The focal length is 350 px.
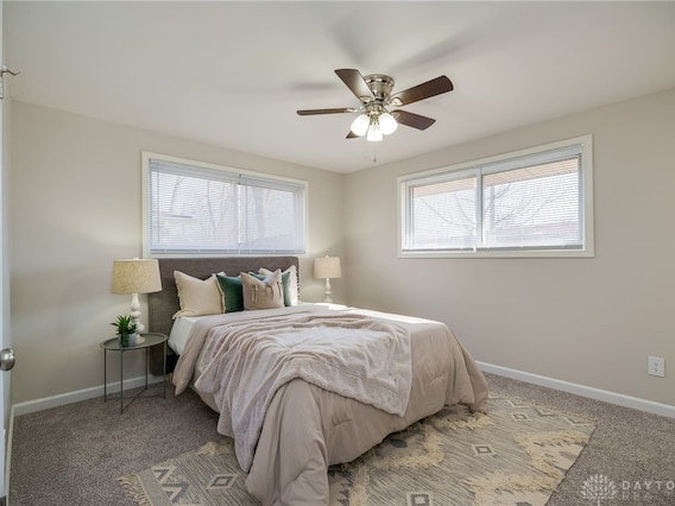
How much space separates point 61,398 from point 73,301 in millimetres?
791

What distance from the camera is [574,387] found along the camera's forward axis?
10.2ft

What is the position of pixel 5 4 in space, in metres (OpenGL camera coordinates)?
(-1.62, 1.21, -1.69)

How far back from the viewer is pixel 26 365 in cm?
271

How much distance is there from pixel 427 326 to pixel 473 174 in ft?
6.63

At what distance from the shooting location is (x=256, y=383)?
6.43 ft

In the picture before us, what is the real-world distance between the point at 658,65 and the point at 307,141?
111 inches

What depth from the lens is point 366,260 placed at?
4.90 meters

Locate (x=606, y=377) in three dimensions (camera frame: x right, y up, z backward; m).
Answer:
(2.23, -1.03, -2.96)

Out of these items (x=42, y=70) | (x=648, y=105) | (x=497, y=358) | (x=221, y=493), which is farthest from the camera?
(x=497, y=358)

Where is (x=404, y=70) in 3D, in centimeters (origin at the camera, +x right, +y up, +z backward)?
(45, 122, -237)

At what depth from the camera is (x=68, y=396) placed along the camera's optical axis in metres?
2.89

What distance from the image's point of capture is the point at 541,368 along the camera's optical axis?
3.32 m

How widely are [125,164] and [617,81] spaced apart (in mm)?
4056

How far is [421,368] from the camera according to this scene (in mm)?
2364

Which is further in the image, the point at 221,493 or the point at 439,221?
the point at 439,221

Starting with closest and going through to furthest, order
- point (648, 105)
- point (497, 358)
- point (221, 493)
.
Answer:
point (221, 493) < point (648, 105) < point (497, 358)

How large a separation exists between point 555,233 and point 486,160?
0.99m

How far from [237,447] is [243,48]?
230cm

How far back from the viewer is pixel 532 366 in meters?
3.37

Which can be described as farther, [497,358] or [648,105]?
[497,358]

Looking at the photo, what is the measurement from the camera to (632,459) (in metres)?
2.10
